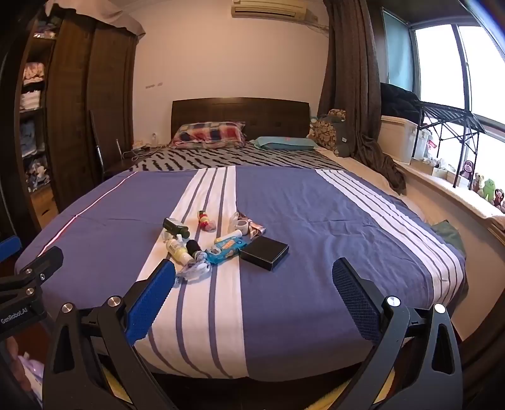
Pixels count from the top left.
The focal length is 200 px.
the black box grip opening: 7.4 centimeters
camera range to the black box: 36.9 centimeters
